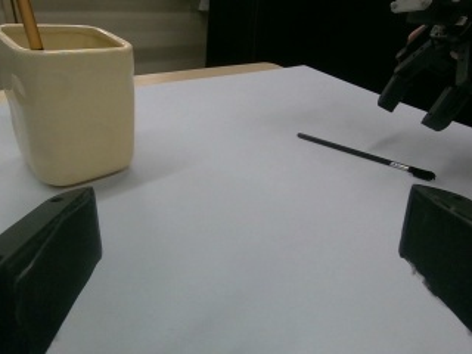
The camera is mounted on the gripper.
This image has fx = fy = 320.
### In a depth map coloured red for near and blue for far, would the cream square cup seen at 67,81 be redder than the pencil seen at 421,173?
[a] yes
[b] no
[a] yes

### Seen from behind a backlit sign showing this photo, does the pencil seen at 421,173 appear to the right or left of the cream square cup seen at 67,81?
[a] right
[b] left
[b] left

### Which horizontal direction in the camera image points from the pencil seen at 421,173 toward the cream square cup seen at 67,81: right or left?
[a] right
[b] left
[b] left

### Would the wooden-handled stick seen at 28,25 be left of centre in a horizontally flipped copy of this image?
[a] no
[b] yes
[a] no

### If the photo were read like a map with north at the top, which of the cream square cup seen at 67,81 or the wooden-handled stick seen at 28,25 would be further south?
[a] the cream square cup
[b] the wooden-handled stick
[a] the cream square cup

